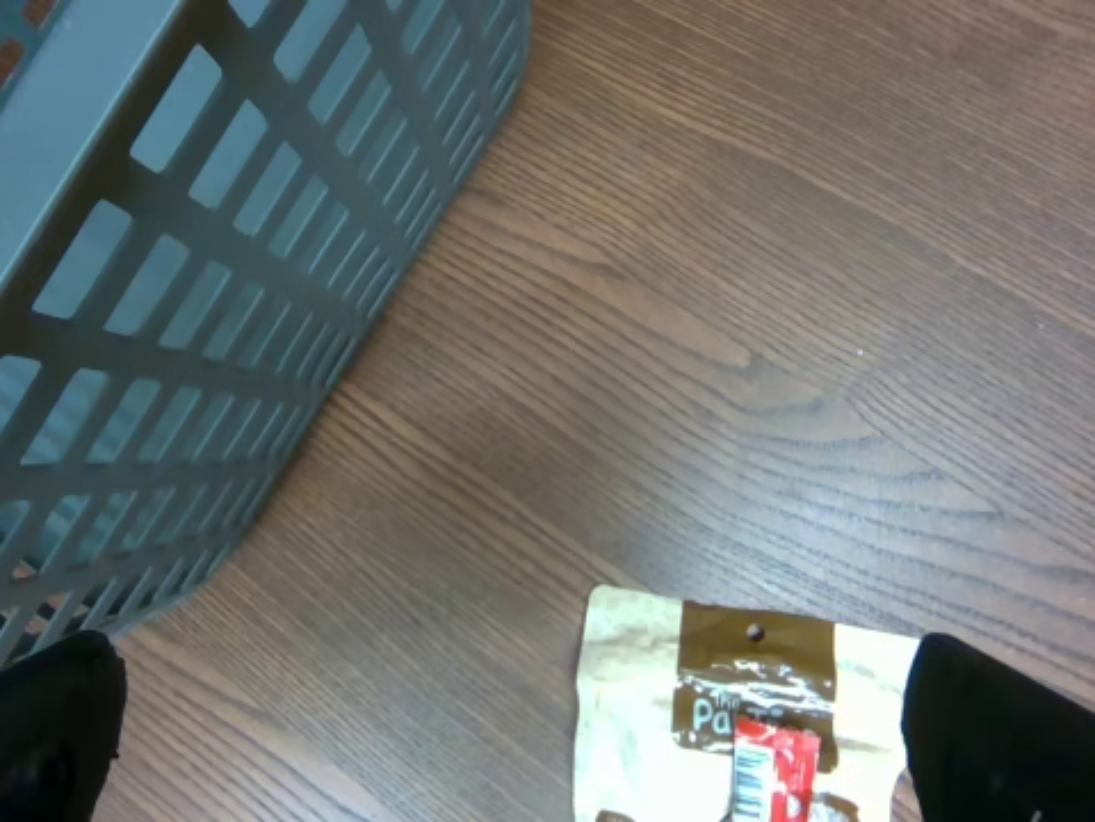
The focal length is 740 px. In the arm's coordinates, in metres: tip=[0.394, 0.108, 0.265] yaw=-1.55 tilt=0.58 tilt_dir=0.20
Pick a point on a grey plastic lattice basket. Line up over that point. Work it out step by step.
Grey plastic lattice basket: pixel (124, 186)
Where the gripper would land: (564, 542)
Gap right in the image ≈ -0.079 m
Gap up in the image ≈ 0.082 m
Image right, in the arm's axes = (cos(yaw), sin(yaw)) = (cos(-1.55), sin(-1.55)) = (0.021, -1.000)
Image up, in the arm's axes = (-sin(yaw), cos(yaw)) = (1.000, 0.021)
Move = gap right × image right + gap up × image up = -0.079 × (0.021, -1.000) + 0.082 × (1.000, 0.021) = (0.080, 0.081) m
Target = tip + move = (0.394, 0.108) + (0.080, 0.081) = (0.474, 0.189) m
Distance to move = √(0.080² + 0.081²) = 0.114 m
Lined up before moving (within 0.02 m)? 0.114 ≥ 0.02, so no
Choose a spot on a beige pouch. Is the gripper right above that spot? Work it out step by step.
Beige pouch: pixel (687, 665)
Where the gripper would land: (564, 542)
Gap right in the image ≈ 0.057 m
Gap up in the image ≈ -0.054 m
Image right, in the arm's axes = (cos(yaw), sin(yaw)) = (cos(-1.55), sin(-1.55)) = (0.021, -1.000)
Image up, in the arm's axes = (-sin(yaw), cos(yaw)) = (1.000, 0.021)
Move = gap right × image right + gap up × image up = 0.057 × (0.021, -1.000) + (-0.054) × (1.000, 0.021) = (-0.053, -0.058) m
Target = tip + move = (0.394, 0.108) + (-0.053, -0.058) = (0.341, 0.050) m
Distance to move = √((-0.053)² + (-0.058)²) = 0.079 m
Lined up (within 0.02 m)? 0.079 ≥ 0.02, so no
